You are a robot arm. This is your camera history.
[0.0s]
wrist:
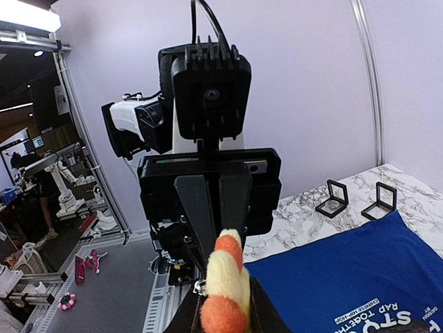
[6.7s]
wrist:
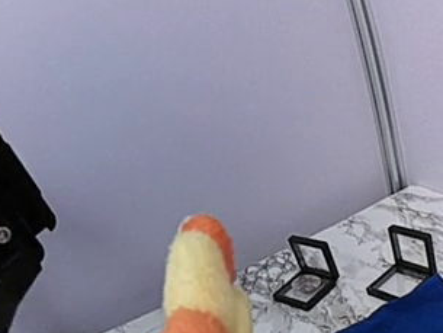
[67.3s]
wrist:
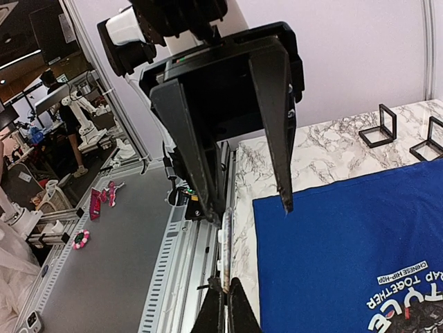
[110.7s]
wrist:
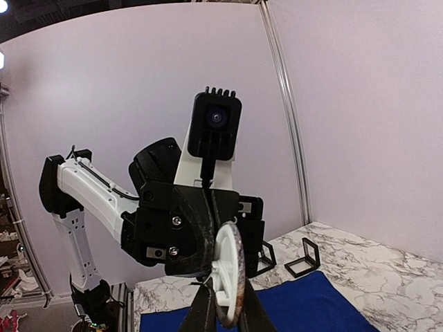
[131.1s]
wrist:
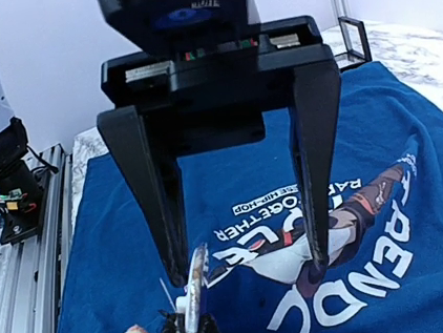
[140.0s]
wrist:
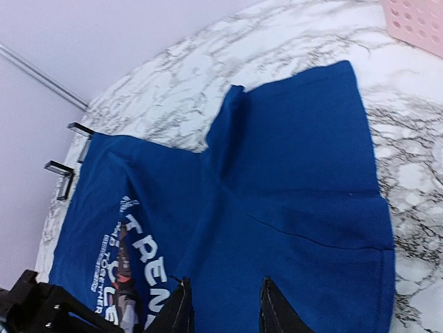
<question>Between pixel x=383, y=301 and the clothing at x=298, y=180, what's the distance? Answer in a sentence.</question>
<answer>The distance separating pixel x=383, y=301 and the clothing at x=298, y=180 is roughly 11.6 cm.</answer>
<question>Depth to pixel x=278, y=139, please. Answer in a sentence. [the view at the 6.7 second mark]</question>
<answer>In camera coordinates, pixel x=278, y=139 has a depth of 85.8 cm.</answer>
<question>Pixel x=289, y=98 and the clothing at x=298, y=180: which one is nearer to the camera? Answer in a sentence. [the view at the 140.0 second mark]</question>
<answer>Pixel x=289, y=98 and the clothing at x=298, y=180 differ in depth, and the closer of them is the clothing at x=298, y=180.</answer>
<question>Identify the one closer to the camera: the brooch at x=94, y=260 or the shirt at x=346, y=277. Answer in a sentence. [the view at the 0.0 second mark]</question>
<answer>Of the brooch at x=94, y=260 and the shirt at x=346, y=277, the camera is closer to the shirt.</answer>
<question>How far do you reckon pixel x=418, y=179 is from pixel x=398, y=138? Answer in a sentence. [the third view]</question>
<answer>The real-world distance between pixel x=418, y=179 and pixel x=398, y=138 is approximately 15.8 cm.</answer>
